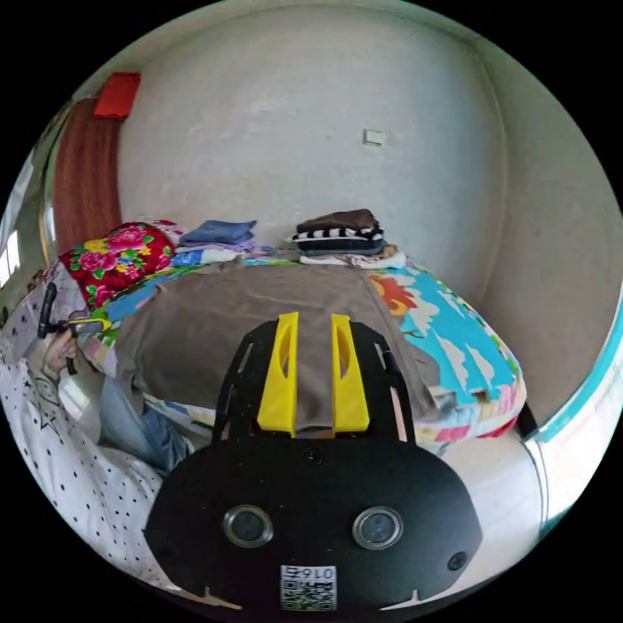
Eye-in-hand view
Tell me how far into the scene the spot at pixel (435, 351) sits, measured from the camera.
roughly 30.3 centimetres

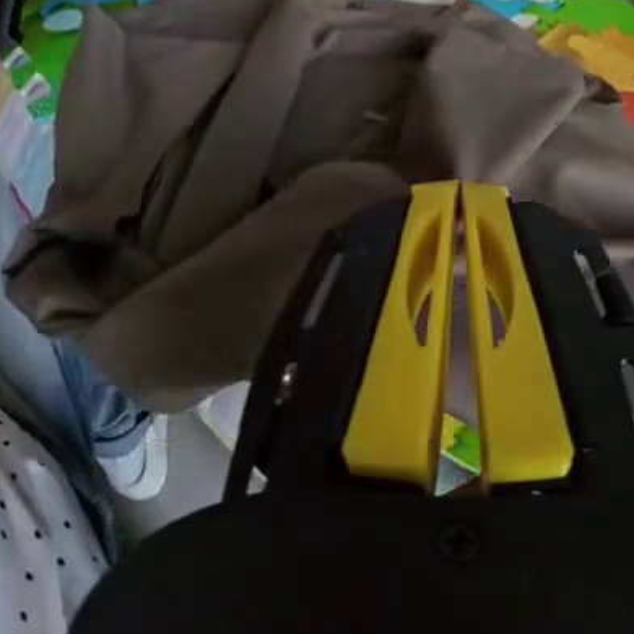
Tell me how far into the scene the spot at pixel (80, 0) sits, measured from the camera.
roughly 41.1 centimetres

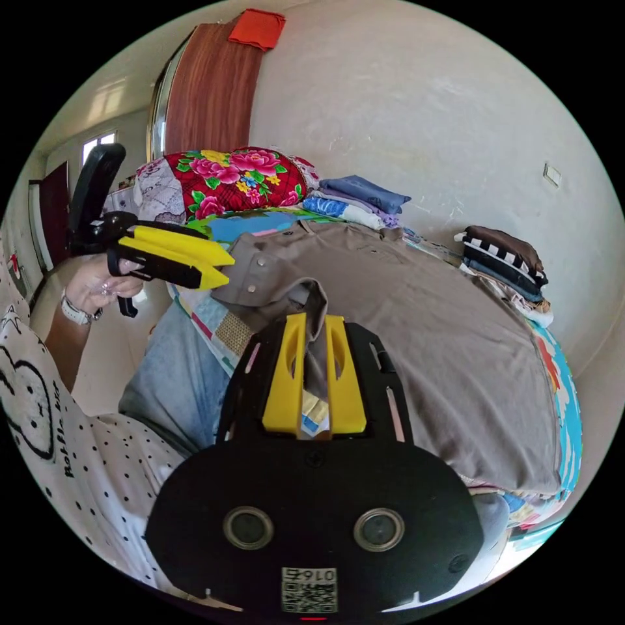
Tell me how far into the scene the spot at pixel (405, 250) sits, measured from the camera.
roughly 52.4 centimetres

